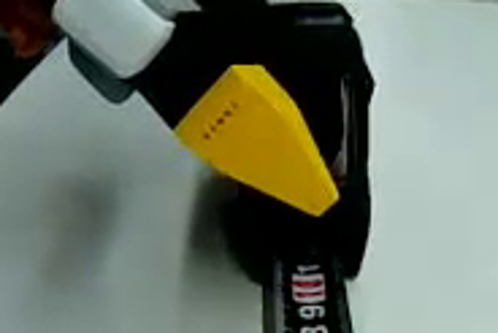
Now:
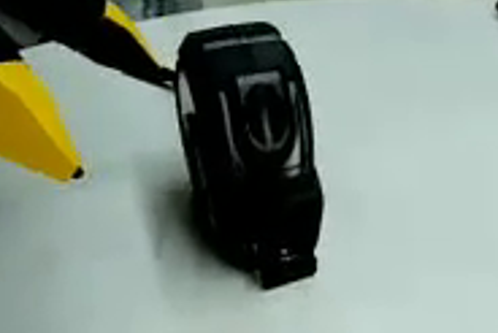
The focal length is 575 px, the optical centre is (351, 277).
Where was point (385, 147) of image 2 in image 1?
[485, 163]
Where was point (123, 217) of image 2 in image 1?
[178, 197]
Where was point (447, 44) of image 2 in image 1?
out of view
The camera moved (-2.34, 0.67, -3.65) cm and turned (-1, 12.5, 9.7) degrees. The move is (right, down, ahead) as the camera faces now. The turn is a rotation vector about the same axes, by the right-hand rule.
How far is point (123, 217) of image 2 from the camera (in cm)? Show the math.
Match in image 1: (178, 197)
Lens distortion: too large to triangulate
Depth ≈ 25.7 cm
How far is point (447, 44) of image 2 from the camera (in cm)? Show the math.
Match in image 1: out of view, so can't triangulate
Depth ≈ 45.3 cm
